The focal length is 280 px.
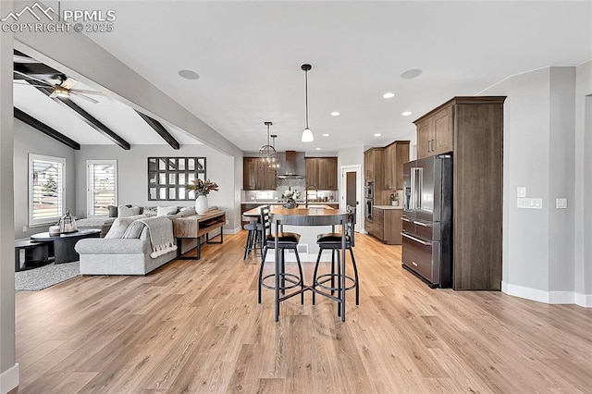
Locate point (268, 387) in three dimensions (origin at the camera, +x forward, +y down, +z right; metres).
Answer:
(1.81, 1.23, -0.18)

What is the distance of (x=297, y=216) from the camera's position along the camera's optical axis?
9.25ft

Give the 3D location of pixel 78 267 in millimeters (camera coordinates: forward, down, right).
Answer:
(4660, 1184, -3646)

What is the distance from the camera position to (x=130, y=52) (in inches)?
109

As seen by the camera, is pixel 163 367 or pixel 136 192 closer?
pixel 163 367

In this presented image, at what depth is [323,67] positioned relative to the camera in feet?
10.2

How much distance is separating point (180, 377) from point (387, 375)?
55.8 inches

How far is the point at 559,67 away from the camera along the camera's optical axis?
3.14 metres

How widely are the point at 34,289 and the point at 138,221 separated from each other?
144cm

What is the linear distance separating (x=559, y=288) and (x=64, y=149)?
10.9m

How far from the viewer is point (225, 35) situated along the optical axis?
8.11 feet

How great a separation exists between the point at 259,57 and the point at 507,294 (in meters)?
4.02

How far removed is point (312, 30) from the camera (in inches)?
93.4

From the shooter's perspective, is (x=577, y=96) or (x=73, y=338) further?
(x=577, y=96)

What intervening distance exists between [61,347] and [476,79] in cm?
508

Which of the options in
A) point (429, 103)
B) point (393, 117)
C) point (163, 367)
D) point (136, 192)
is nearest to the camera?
point (163, 367)

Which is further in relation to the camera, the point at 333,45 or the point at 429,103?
the point at 429,103

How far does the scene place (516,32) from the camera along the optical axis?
243cm

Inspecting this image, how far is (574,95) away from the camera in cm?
314

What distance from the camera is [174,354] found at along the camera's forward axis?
2180mm

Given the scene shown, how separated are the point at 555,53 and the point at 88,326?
5350 mm

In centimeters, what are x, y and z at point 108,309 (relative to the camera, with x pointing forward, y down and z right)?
(304, 123, -204)

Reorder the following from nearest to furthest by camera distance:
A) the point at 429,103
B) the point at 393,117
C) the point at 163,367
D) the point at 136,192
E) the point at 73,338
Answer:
the point at 163,367
the point at 73,338
the point at 429,103
the point at 393,117
the point at 136,192
